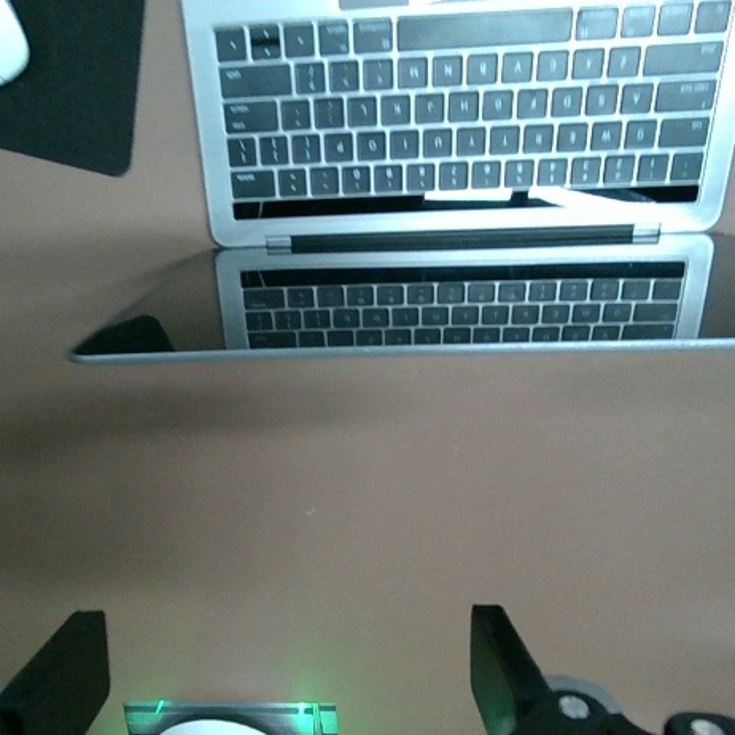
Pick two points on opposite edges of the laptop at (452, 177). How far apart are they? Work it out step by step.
Real size: about 30.3 cm
Edges: (204, 177), (727, 177)
Size in the image = 727 - 204 = 523 px
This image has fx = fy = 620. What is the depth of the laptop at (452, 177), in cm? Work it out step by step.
Distance = focal length * real size / size in the image = 620 * 30.3 / 523 = 35.9 cm
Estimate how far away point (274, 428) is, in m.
0.44
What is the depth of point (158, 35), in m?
0.34
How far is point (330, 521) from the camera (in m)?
0.47
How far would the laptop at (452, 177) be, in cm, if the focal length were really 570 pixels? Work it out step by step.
Distance = focal length * real size / size in the image = 570 * 30.3 / 523 = 33.0 cm
